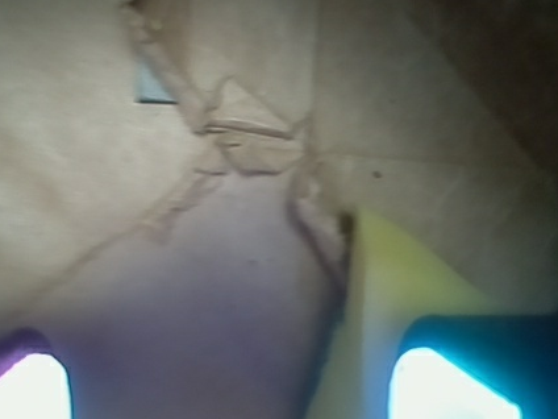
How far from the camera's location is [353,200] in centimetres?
10.4

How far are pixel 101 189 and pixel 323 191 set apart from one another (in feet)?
0.164

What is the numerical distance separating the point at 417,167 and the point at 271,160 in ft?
0.117

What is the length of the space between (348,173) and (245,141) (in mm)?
25

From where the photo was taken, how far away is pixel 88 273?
9.0 centimetres

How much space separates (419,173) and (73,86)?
3.25 inches

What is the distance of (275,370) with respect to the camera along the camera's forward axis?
0.330ft

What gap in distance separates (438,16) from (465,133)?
2.9 cm

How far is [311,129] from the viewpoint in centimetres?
10.2

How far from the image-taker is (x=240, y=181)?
9.9 cm

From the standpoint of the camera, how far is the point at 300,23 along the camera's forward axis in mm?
100

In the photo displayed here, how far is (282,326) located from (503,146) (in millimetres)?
71

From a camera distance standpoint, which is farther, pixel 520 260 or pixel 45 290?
pixel 520 260

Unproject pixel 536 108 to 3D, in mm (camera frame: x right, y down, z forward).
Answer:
(65, -25, 114)

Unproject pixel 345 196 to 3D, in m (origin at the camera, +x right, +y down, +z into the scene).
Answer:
(0.015, -0.003, 0.104)

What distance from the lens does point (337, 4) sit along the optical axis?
0.102 meters

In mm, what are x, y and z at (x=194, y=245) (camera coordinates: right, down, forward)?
(-19, 8, 96)

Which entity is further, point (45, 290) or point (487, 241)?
point (487, 241)

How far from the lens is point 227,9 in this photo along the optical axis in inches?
3.79

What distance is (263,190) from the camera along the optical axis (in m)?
0.100
